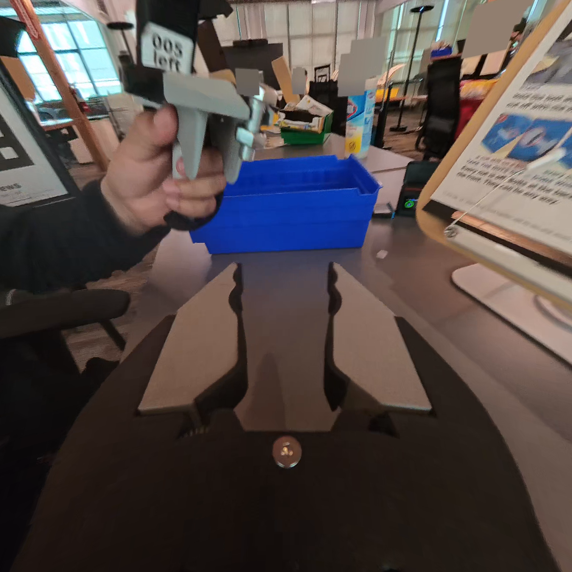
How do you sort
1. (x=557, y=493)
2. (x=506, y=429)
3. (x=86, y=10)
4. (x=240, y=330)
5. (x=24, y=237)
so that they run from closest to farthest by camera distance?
(x=240, y=330) → (x=557, y=493) → (x=506, y=429) → (x=24, y=237) → (x=86, y=10)

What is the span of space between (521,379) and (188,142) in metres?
0.34

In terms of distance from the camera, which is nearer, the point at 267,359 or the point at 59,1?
the point at 267,359

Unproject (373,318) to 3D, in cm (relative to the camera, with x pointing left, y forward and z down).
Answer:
(-3.3, 9.1, 1.3)

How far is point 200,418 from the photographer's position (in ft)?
0.21

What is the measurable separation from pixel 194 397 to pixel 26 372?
407 mm

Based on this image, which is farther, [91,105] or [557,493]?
[91,105]

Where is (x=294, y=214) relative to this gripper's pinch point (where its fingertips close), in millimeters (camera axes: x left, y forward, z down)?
(-14, 206, -94)

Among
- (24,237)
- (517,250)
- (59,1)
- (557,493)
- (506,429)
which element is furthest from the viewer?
(59,1)

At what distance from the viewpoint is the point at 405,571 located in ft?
0.12

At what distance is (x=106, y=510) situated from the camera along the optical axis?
4.2cm

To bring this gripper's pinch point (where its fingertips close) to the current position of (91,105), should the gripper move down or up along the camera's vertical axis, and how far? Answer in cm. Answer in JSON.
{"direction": "up", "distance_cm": 354.4}

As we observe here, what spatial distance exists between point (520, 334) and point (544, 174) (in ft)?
0.52

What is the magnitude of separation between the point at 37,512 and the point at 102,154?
5.65m

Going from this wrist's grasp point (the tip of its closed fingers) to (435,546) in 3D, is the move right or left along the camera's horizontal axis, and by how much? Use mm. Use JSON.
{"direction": "right", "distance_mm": 25}

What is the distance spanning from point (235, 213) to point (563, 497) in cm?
40.8

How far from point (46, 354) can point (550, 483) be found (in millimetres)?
645

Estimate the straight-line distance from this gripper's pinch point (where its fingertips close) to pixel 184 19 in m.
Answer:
0.22

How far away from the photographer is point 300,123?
0.95 metres

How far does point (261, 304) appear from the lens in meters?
0.32

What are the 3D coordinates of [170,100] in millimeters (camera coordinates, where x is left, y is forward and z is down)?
(70, 146, -113)

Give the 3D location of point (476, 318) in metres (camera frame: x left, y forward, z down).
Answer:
(-0.218, 0.275, 0.037)

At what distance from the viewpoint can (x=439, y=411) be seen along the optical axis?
6.1 centimetres

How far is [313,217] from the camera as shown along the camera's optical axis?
36.5cm

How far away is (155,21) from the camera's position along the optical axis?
189 mm

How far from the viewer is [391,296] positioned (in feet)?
1.02
